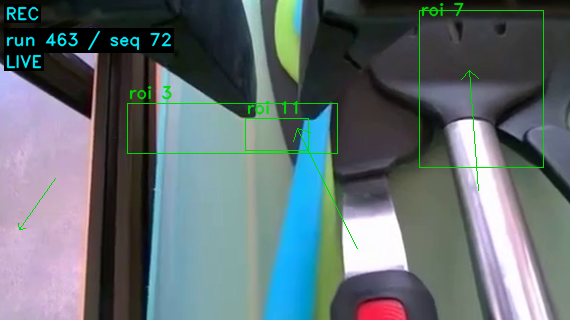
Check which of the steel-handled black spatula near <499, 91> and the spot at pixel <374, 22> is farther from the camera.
steel-handled black spatula near <499, 91>

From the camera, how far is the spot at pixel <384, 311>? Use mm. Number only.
89

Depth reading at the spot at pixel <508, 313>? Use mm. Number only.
89

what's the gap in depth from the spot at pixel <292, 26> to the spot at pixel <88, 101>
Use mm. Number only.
51

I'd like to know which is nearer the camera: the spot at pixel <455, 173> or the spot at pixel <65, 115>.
spot at pixel <455, 173>

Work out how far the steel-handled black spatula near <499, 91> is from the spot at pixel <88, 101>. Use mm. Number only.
222

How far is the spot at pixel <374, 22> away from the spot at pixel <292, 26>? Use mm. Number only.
139

